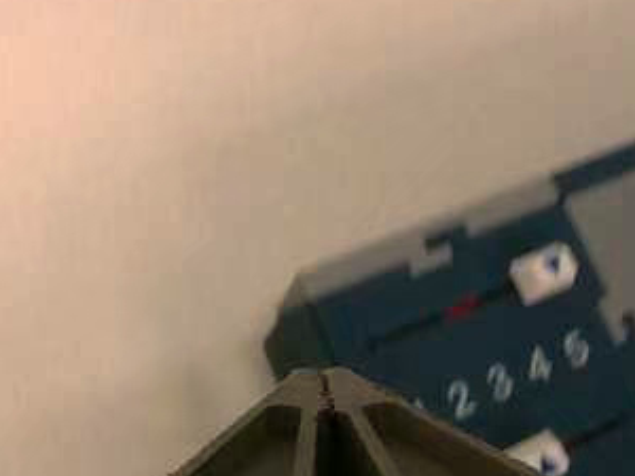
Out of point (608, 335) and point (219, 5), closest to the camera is point (608, 335).
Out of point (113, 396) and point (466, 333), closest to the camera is point (466, 333).
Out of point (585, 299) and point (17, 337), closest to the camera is point (585, 299).
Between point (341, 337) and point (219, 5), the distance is 19.2 cm.
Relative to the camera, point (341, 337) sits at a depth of 30.5 cm.
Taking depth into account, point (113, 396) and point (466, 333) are 15.2 cm apart.
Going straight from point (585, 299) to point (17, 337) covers 22.4 cm.
